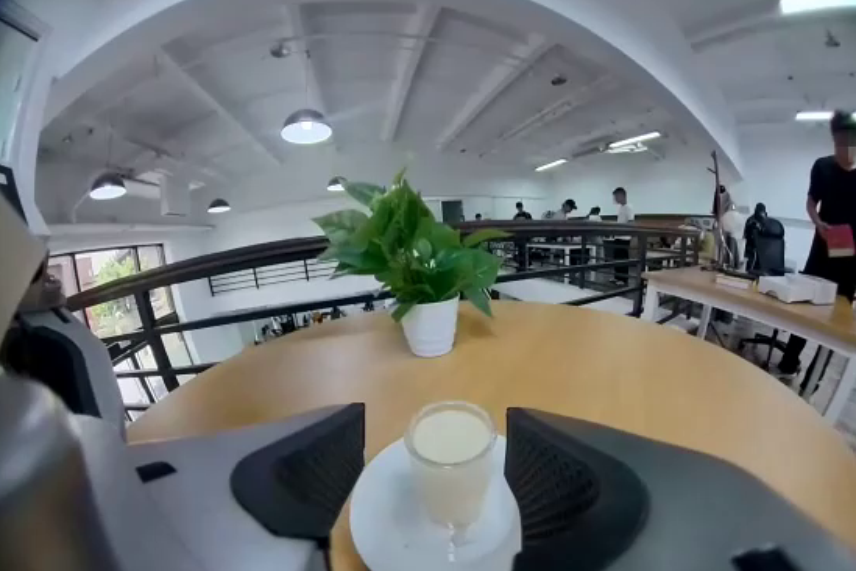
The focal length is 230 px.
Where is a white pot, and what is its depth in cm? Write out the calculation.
Location: (429, 325)
Edges: (406, 334), (455, 324)
Apparent span = √((455 - 406)² + (334 - 324)²) = 50 px
Actual span ≈ 7.9 cm
Depth = focal length × actual span / apparent span = 230 × 7.9 / 50 = 36.3 cm
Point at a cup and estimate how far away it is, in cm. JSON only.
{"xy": [443, 479], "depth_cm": 10.8}
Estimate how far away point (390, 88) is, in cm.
289.2
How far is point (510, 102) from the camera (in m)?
3.284
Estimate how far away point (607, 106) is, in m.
2.919
